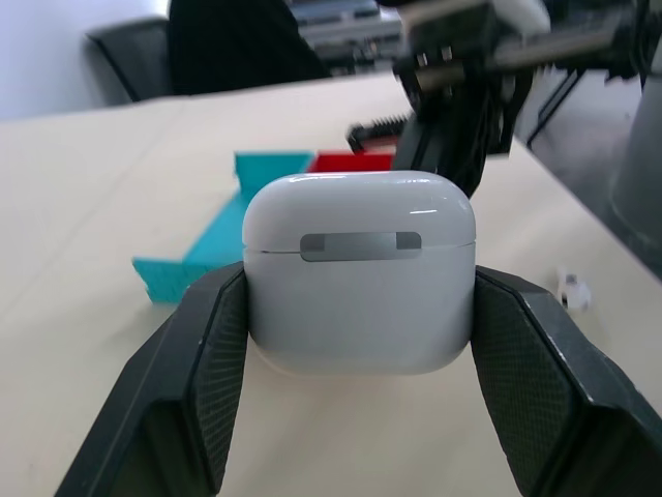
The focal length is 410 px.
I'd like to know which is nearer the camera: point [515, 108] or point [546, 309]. point [546, 309]
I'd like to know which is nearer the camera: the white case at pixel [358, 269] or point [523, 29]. the white case at pixel [358, 269]
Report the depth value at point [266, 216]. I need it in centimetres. approximately 8.9 cm
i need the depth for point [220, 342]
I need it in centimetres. approximately 7.3 cm
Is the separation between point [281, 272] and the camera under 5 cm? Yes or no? no
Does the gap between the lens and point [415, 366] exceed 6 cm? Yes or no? yes
